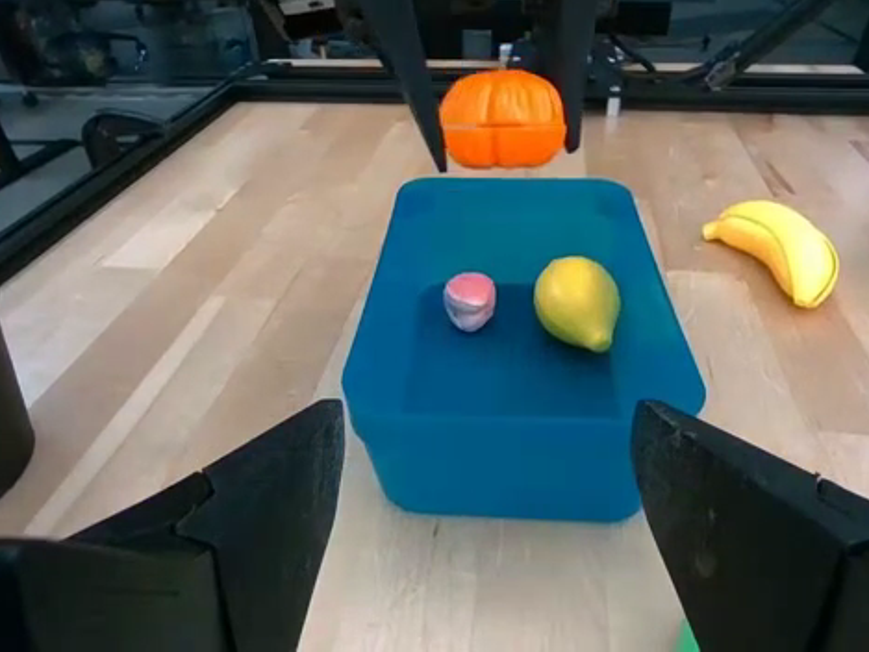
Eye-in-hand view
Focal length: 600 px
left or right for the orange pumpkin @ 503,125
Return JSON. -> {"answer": "right"}
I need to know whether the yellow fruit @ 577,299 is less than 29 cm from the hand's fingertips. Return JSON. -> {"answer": true}
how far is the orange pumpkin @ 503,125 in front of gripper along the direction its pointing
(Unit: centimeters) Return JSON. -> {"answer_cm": 14.9}
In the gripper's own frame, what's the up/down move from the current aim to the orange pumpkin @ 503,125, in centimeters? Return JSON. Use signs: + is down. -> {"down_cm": -4.9}
